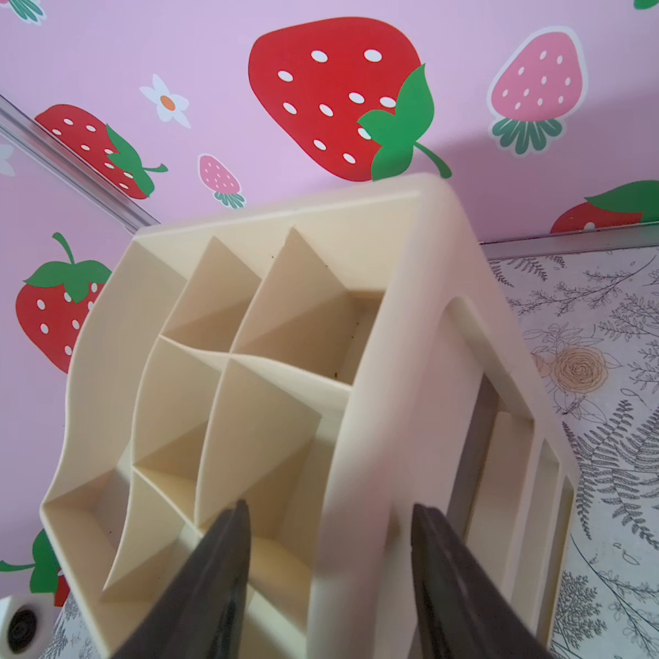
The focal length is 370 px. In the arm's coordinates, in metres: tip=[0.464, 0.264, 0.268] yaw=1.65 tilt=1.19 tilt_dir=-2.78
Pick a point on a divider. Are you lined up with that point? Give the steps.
Divider: at (208, 312)
Where the gripper would land if it went straight down: (529, 589)
Error right in the image ≈ -0.071 m
Error up in the image ≈ 0.097 m
Image right, in the arm's axes = (cos(yaw), sin(yaw)) = (cos(1.65), sin(1.65)) = (-0.079, 0.997)
Image up, in the arm's axes = (-sin(yaw), cos(yaw)) = (-0.997, -0.079)
Move = error right * image right + error up * image up = -0.071 * (-0.079, 0.997) + 0.097 * (-0.997, -0.079) = (-0.091, -0.078) m
New position = tip + move = (0.464, 0.264) + (-0.091, -0.078) = (0.373, 0.186) m
Length of the move = sqrt((-0.091)^2 + (-0.078)^2) = 0.120 m
Lined up (within 0.02 m)? 0.120 >= 0.02, so no
